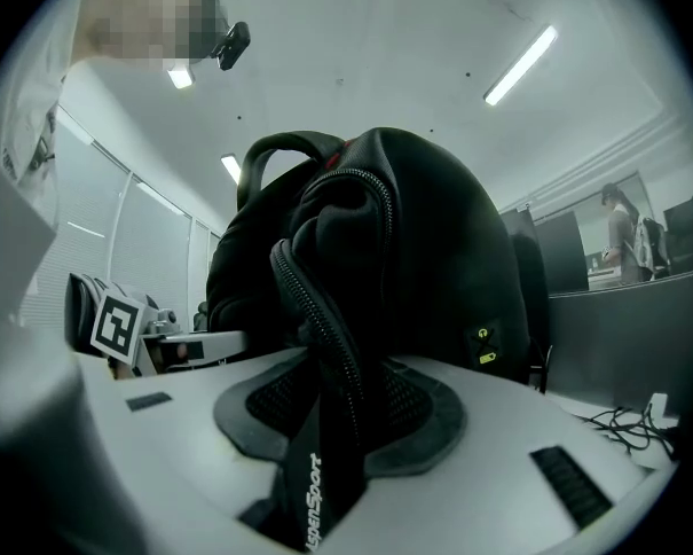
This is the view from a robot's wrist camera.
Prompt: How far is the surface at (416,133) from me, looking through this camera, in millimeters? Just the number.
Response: 2079

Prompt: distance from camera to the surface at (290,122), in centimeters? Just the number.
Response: 185.6

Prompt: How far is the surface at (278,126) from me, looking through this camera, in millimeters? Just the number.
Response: 1906

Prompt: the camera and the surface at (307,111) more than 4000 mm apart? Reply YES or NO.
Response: NO

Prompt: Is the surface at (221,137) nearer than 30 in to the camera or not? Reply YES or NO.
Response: NO

